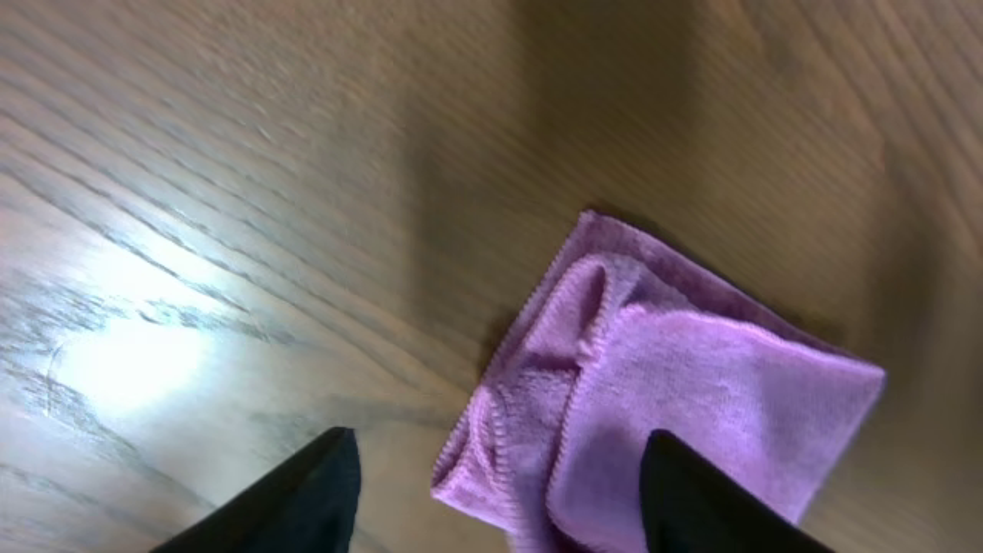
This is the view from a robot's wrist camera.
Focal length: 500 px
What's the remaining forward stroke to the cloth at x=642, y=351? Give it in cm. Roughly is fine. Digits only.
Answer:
8
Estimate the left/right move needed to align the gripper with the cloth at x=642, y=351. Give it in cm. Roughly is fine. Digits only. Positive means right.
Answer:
+5
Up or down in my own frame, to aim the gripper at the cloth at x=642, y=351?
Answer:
down
